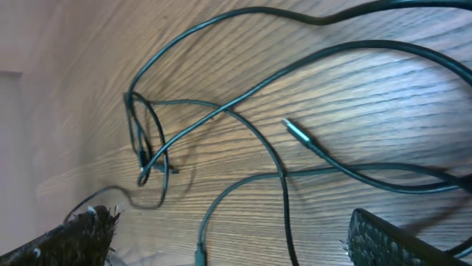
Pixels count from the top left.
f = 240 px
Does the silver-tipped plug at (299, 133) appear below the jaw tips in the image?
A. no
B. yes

A

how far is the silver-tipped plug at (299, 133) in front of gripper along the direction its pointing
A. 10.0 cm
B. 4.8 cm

A

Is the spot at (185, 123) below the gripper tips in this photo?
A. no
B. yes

A

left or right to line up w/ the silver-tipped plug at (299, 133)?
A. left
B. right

B

